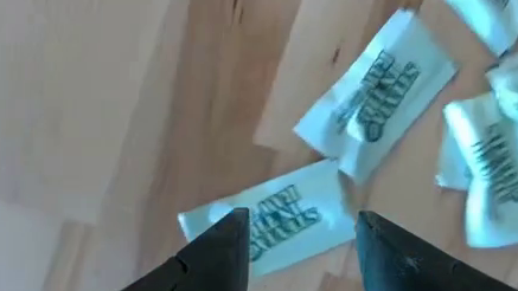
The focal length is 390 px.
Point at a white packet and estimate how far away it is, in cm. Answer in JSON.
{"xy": [301, 219], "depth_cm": 14.8}
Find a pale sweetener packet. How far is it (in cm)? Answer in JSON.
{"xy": [357, 121], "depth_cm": 14.7}
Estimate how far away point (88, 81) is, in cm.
13.3
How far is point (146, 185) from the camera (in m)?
0.140
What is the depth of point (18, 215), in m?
0.135
